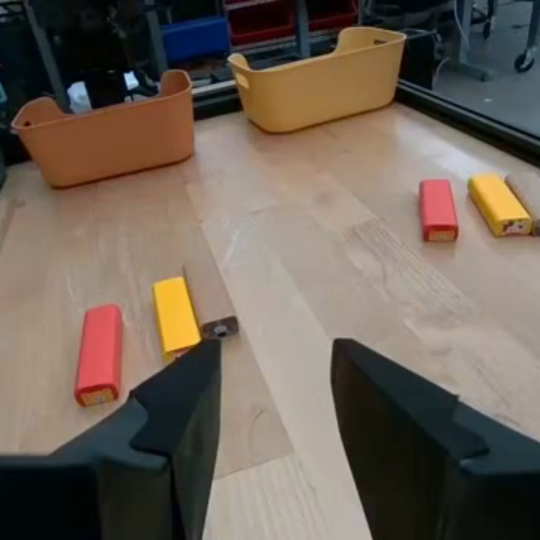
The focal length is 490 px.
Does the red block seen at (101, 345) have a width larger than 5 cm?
no
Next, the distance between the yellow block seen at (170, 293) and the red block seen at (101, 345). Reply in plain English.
I'd say 6.0 cm.
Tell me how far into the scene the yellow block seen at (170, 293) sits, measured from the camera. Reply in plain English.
It's roughly 33.6 cm from the lens.
